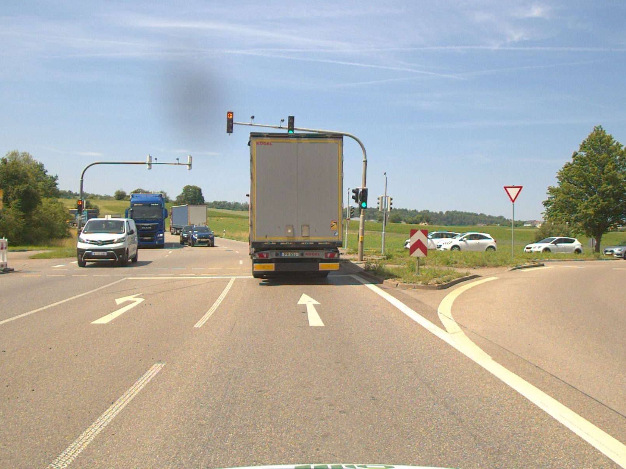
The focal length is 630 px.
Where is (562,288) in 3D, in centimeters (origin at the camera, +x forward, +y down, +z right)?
(1806, 146, 713)

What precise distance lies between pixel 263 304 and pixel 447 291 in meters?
5.07

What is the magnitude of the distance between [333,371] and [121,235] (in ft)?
66.5

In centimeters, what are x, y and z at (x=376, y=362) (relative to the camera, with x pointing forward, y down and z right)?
(741, 143, 74)

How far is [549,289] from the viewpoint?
17114mm

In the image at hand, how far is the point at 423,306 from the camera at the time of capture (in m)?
13.1

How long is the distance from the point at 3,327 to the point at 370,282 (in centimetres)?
1047

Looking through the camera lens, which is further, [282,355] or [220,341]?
[220,341]

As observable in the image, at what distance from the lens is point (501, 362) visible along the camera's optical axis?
7540 mm

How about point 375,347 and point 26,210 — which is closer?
point 375,347

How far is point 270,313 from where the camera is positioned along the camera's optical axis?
11.8m

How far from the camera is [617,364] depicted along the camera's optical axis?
7649 millimetres

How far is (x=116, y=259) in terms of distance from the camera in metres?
24.9

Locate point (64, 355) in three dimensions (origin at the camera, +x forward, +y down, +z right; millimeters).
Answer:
(7645, 1392, -3005)

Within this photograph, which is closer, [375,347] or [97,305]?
[375,347]

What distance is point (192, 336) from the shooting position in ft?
29.3

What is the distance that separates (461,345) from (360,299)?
5.55 metres

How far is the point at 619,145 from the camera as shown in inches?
2133

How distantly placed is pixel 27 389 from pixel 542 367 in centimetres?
548

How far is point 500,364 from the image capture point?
292 inches

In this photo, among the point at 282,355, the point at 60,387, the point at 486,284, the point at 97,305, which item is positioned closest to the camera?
the point at 60,387

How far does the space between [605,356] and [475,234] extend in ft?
114

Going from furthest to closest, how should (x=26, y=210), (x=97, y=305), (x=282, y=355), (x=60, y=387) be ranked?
1. (x=26, y=210)
2. (x=97, y=305)
3. (x=282, y=355)
4. (x=60, y=387)
